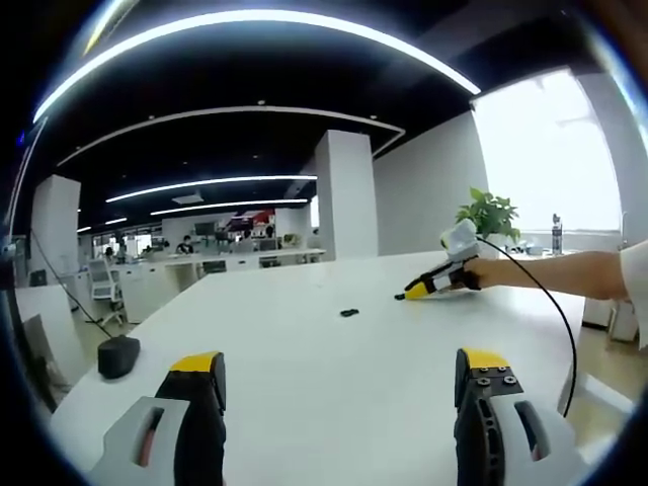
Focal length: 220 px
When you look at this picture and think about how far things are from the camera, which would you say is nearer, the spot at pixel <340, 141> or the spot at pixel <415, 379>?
the spot at pixel <415, 379>

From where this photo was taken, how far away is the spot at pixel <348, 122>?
roughly 273 cm

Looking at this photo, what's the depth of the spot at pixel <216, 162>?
roughly 347 cm

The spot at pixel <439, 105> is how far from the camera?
roughly 208 cm

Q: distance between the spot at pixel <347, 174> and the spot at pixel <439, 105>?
roughly 169 cm

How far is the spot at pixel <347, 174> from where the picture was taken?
roughly 291 cm

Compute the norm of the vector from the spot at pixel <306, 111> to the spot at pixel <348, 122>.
roughly 70 cm

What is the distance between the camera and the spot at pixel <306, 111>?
roughly 235 cm

